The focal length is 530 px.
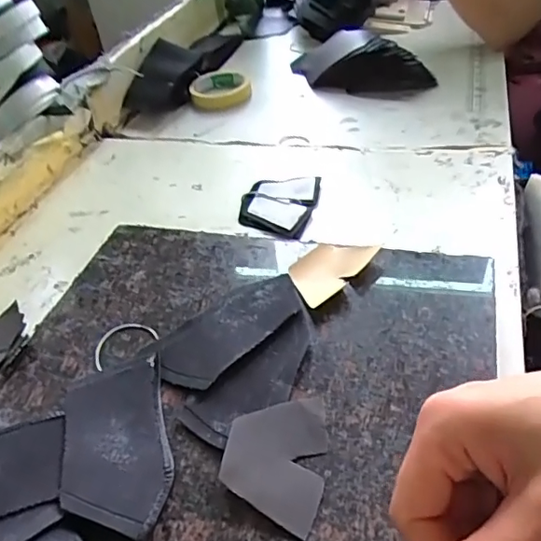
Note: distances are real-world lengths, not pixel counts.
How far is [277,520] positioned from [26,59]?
57.7cm

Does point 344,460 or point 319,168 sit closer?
point 344,460

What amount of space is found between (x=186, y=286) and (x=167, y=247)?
61mm

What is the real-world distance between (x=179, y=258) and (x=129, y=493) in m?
0.23

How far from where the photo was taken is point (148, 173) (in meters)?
0.66

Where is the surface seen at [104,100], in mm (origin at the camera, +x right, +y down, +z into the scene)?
(-237, -242, 759)

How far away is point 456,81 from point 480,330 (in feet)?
1.59

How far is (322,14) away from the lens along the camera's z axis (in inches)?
36.11

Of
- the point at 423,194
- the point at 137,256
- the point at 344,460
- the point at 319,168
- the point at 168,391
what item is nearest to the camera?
the point at 344,460

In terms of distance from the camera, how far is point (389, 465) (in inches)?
12.81

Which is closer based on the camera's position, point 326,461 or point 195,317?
point 326,461

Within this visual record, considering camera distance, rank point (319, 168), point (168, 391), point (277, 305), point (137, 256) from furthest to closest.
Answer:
point (319, 168), point (137, 256), point (277, 305), point (168, 391)

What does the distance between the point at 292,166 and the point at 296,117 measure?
0.441 ft

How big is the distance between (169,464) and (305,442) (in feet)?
0.29

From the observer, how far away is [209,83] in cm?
85.7

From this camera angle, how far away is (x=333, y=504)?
0.31 meters

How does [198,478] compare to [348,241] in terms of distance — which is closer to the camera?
[198,478]

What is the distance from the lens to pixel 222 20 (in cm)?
111.0

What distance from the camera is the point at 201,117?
77.9cm

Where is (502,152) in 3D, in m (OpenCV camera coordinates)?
(0.257, -0.131, 0.592)

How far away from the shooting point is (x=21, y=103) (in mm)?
642

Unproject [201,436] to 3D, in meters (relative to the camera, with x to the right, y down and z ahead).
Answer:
(-0.046, 0.109, 0.353)

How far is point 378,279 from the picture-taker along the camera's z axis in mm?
440
